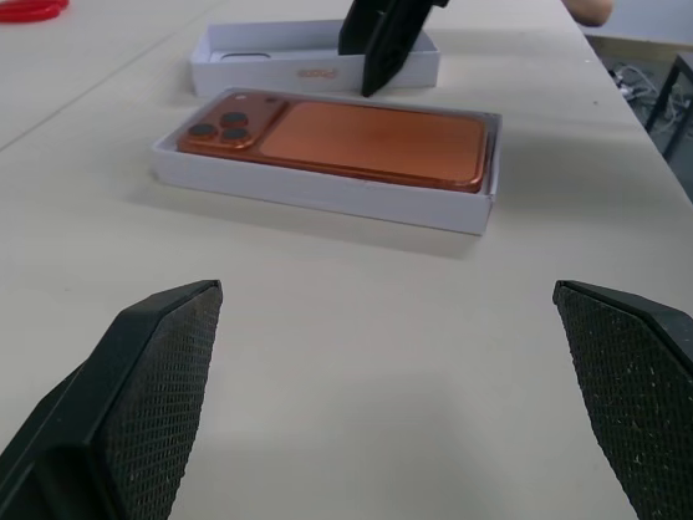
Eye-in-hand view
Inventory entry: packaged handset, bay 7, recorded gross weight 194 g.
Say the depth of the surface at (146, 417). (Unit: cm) 7
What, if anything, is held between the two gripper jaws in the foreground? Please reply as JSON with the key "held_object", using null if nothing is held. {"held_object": null}
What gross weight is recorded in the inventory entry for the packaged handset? The recorded gross weight is 194 g.
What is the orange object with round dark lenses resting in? A white box
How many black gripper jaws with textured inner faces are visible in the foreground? Two
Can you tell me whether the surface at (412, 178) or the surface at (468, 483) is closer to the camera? surface at (468, 483)
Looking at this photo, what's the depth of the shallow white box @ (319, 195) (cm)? 23
